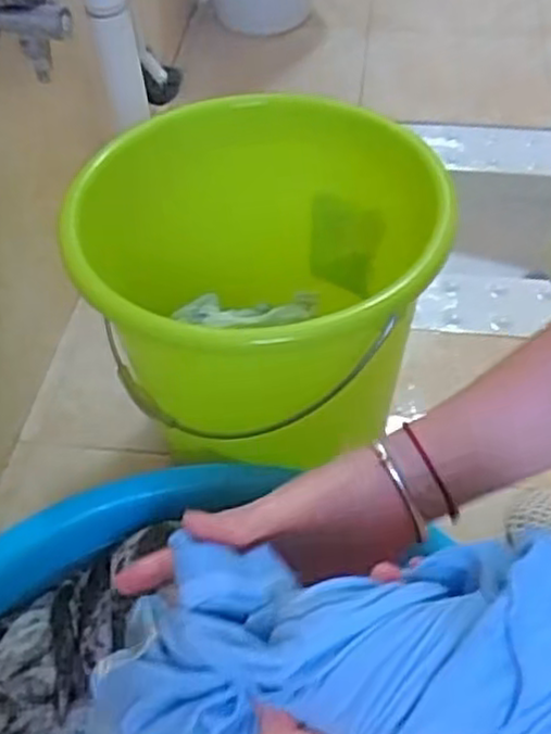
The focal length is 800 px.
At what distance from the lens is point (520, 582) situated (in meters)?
0.284

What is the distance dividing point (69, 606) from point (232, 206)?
0.392 meters

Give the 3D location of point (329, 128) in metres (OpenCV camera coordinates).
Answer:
(0.051, -0.223, 0.744)

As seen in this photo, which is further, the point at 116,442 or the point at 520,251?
the point at 520,251

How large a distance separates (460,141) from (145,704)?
993 mm

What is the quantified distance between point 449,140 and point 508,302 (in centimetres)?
30.9

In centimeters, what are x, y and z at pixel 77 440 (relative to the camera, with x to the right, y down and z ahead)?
(-21.0, 7.7, 86.8)

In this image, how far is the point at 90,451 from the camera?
2.815 feet

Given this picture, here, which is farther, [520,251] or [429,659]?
[520,251]

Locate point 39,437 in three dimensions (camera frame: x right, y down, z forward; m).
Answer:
(-0.252, 0.074, 0.875)

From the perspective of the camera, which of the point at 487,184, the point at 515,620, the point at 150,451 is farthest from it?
the point at 487,184

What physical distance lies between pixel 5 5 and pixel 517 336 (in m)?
0.654

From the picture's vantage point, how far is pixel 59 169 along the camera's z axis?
90.7 cm

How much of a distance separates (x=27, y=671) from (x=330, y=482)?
29.8 centimetres

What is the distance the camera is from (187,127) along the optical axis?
2.360 ft

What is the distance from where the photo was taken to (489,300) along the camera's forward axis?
3.246ft

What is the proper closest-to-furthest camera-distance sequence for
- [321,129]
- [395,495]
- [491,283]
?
[395,495], [321,129], [491,283]

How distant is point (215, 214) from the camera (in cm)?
77.9

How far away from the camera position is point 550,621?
0.281 m

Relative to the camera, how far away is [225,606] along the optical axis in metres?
0.356

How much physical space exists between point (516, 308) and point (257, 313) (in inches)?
14.64

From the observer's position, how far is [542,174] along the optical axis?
1152 millimetres

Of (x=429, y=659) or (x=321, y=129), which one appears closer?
(x=429, y=659)
